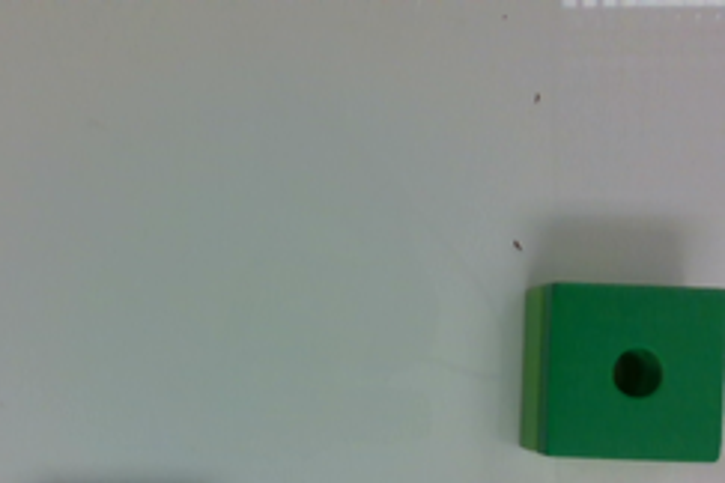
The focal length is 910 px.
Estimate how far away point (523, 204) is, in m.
0.340
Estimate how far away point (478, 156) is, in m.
0.339
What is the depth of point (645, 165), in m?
0.340
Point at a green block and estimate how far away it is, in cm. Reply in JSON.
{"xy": [625, 362], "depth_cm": 32.2}
